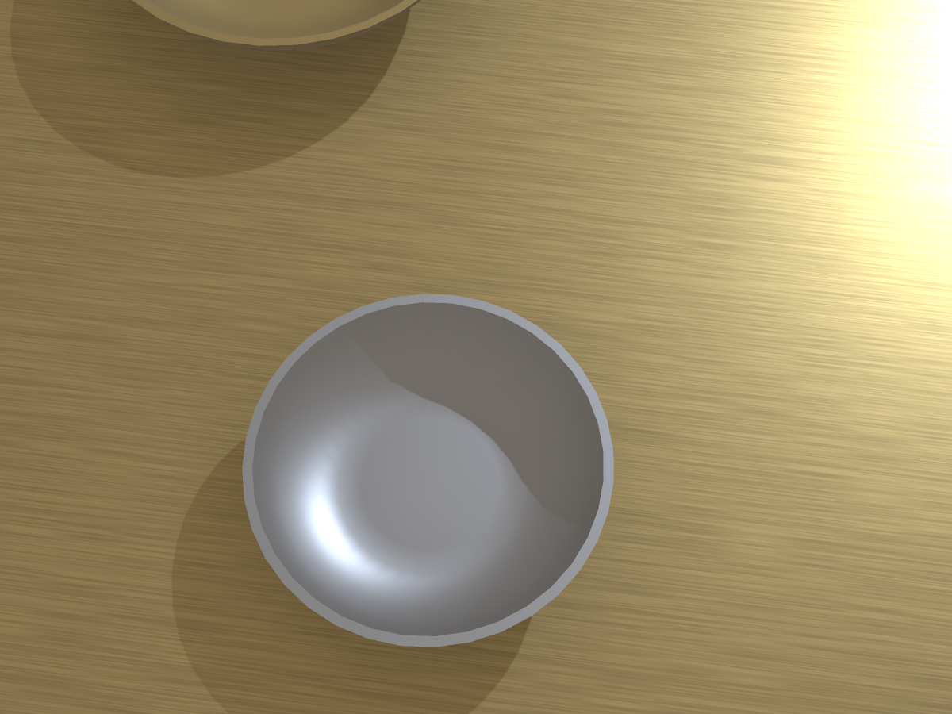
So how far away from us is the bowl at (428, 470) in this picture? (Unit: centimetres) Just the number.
38.4
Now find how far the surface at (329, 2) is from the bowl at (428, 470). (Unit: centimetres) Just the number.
18.8
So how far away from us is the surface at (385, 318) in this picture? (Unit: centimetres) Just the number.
38.5
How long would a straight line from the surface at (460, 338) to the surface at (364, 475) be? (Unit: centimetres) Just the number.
5.3
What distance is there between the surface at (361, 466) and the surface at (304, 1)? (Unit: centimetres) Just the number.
18.6
